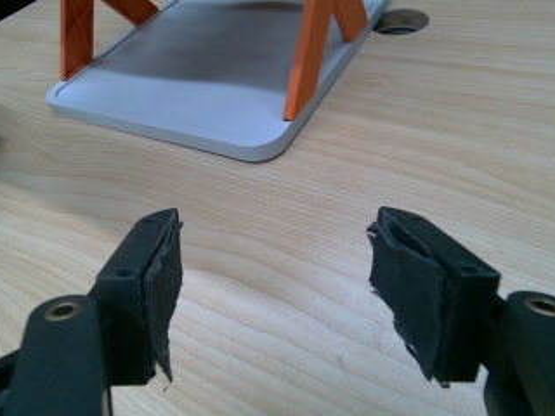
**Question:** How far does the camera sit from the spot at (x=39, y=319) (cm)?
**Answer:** 6.0

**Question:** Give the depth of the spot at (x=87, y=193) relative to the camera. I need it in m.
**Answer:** 0.248

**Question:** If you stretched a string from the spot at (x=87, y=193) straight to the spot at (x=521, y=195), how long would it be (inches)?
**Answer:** 10.2

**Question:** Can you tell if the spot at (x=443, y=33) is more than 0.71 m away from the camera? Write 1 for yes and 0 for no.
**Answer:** 0

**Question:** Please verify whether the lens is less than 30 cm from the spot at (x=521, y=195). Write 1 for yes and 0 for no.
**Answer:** 1

